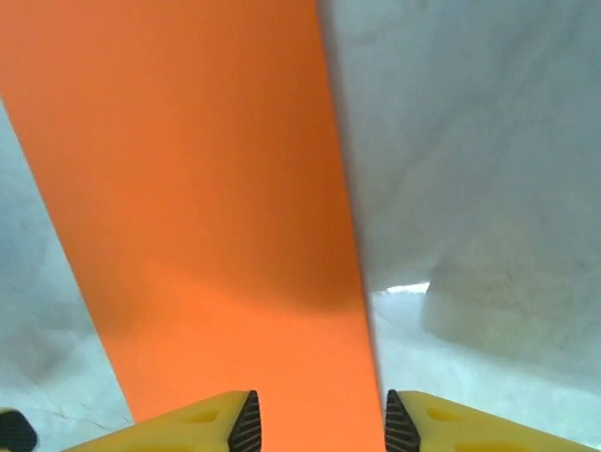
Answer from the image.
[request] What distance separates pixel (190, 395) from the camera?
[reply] Approximately 14.9 cm
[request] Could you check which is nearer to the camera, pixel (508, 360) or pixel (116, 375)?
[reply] Pixel (508, 360)
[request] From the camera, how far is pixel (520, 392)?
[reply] Approximately 9.9 cm
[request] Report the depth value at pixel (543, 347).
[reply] Approximately 9.2 cm
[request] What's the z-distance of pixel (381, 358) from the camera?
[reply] Approximately 11.1 cm
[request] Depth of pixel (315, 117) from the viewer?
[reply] Approximately 9.4 cm
